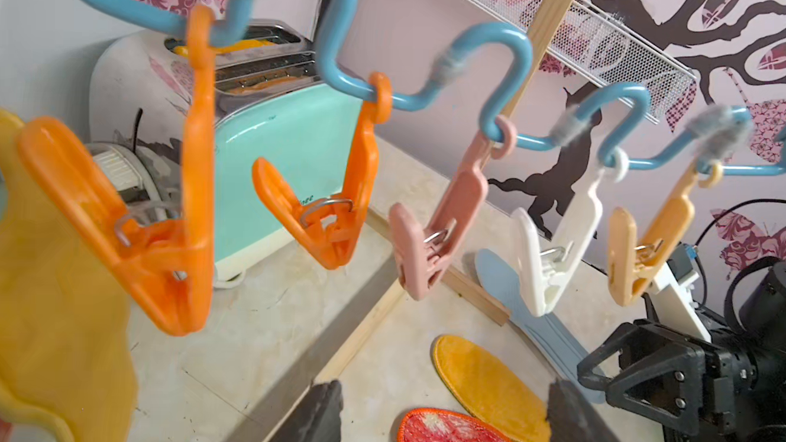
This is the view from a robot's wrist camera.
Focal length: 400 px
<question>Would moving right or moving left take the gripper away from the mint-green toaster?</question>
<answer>right</answer>
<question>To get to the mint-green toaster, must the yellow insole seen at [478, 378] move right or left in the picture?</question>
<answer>left</answer>
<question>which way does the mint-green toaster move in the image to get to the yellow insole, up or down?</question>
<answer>down</answer>
